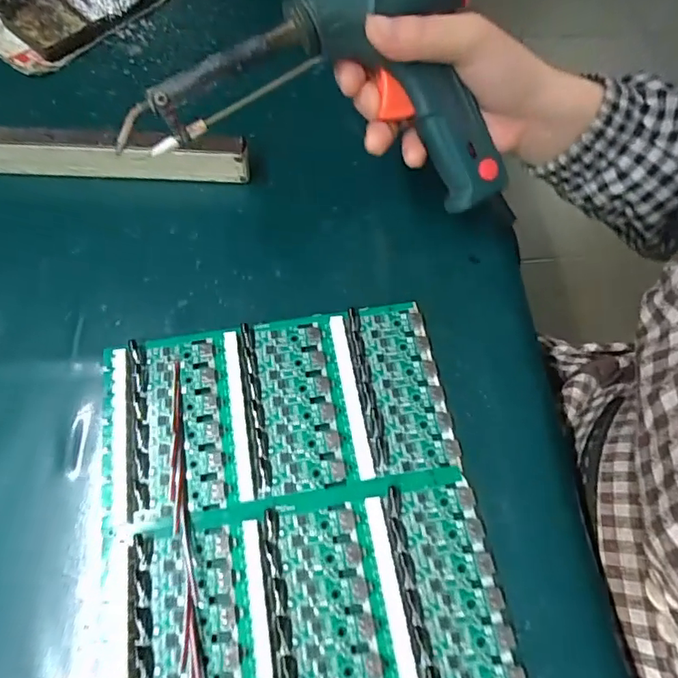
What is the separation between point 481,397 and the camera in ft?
0.99

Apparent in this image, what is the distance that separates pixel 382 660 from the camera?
241 millimetres

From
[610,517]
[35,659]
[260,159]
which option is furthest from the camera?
[260,159]

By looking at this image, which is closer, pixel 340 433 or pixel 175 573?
pixel 175 573

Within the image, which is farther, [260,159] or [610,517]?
[260,159]

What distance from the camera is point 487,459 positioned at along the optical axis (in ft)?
0.94

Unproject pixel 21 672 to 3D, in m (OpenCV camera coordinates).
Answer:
(-0.147, 0.154, 0.241)

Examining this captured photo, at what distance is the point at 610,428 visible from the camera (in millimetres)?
344

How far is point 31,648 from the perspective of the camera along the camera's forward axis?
0.25m

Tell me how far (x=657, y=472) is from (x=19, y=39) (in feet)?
1.70

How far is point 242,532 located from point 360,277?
166 mm

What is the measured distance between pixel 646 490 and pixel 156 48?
44.9 centimetres

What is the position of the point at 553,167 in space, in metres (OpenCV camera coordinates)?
(0.135, -0.108, 0.326)

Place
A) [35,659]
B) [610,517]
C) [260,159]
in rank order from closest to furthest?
1. [35,659]
2. [610,517]
3. [260,159]

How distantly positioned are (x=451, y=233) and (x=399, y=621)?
23.2cm

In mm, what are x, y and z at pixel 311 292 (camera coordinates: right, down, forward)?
(-18, -29, 326)

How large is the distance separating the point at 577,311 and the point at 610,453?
38.80 inches

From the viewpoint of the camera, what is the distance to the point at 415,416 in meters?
0.29

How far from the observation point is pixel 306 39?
26.4 centimetres

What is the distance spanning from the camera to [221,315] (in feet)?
1.04

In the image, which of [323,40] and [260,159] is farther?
[260,159]

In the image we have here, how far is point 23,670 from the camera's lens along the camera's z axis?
0.24m
